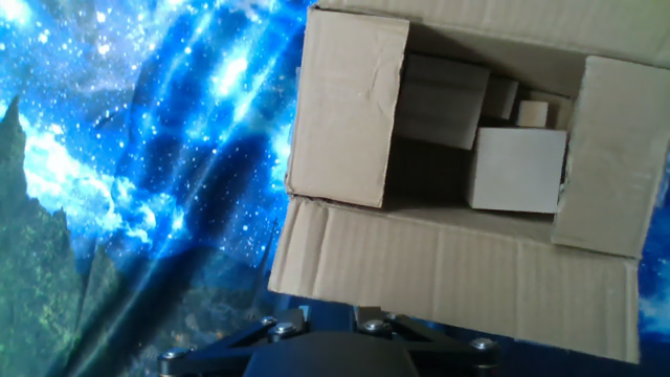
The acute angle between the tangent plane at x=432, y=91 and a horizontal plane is 0°.
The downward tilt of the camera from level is 81°.
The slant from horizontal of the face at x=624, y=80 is 7°.
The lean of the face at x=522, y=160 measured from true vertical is 89°.
